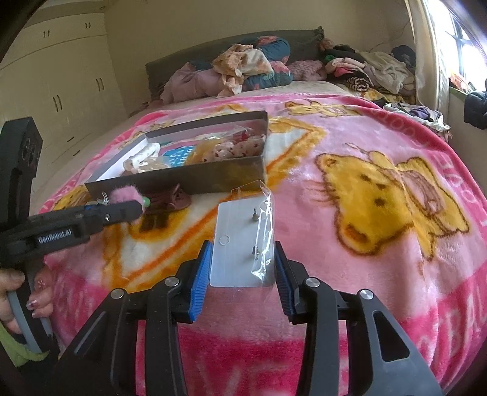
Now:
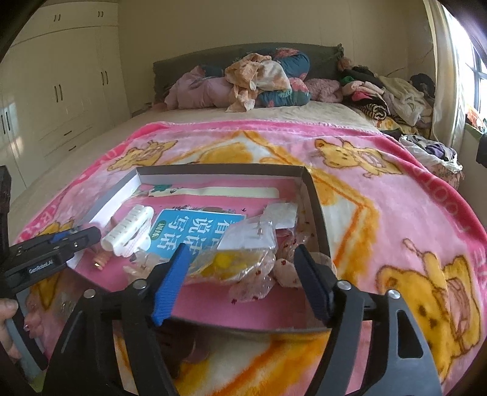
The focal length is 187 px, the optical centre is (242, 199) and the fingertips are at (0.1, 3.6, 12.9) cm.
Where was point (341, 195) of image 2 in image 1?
[297, 127]
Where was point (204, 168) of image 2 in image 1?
[195, 124]
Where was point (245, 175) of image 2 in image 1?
[224, 123]
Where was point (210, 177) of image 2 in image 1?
[199, 129]
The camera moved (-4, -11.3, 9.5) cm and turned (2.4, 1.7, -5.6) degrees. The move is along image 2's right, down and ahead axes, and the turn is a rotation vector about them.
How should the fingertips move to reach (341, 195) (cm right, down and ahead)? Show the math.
Same point in image 1: (297, 127)
Lens distortion: too large to triangulate
Depth ≈ 25.6 cm
Right of the camera ≈ 15.2 cm
Down from the camera ≈ -0.6 cm
From the fingertips = (right, down, depth) − fingertips = (15.2, -0.6, 25.6) − (0.1, 3.6, 12.9) = (15.1, -4.2, 12.7) cm
Would the fingertips close on that exact spot? no
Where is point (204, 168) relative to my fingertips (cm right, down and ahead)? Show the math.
Same point in image 1: (195, 124)
Lens distortion: too large to triangulate
Depth ≈ 29.3 cm
Right of the camera ≈ -6.0 cm
Down from the camera ≈ -5.0 cm
From the fingertips = (right, down, depth) − fingertips = (-6.0, -5.0, 29.3) − (0.1, 3.6, 12.9) = (-6.1, -8.6, 16.4) cm
Would the fingertips close on that exact spot? no
